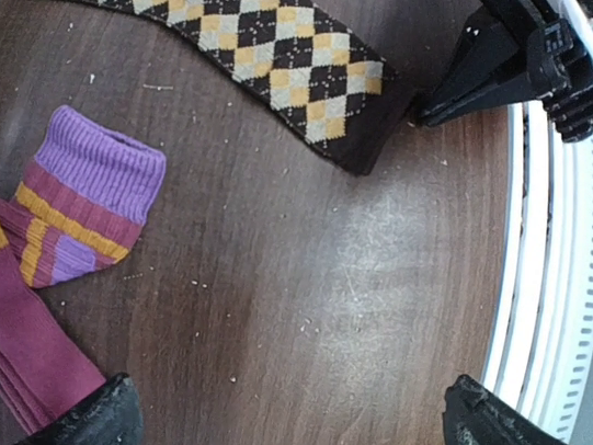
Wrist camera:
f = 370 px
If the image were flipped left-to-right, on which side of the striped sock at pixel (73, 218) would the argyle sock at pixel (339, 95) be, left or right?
Left
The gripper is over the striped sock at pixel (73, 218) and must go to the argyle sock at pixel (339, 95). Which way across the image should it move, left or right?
Right
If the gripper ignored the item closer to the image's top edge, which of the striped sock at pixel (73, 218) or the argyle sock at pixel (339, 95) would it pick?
The striped sock
